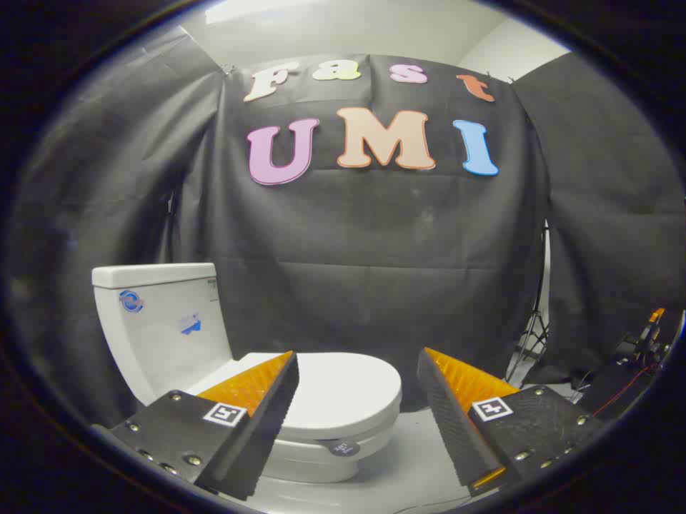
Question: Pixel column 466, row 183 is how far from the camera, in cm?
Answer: The camera is 73.4 centimeters from pixel column 466, row 183.

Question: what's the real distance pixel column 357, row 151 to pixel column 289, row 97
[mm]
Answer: The distance is about 516 millimeters.

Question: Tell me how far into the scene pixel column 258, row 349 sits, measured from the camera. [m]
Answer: Its depth is about 0.818 meters.

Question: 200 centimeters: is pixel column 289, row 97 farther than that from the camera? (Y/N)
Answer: N.

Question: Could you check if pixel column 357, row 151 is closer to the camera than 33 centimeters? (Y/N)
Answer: N.

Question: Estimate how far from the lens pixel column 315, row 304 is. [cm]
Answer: 78.2 centimeters, roughly.

